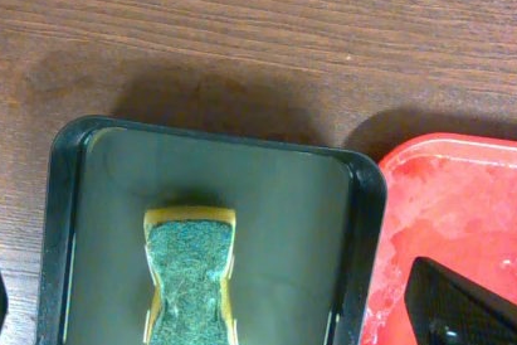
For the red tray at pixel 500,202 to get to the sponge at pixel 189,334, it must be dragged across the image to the left.
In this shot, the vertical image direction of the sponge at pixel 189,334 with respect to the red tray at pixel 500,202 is down.
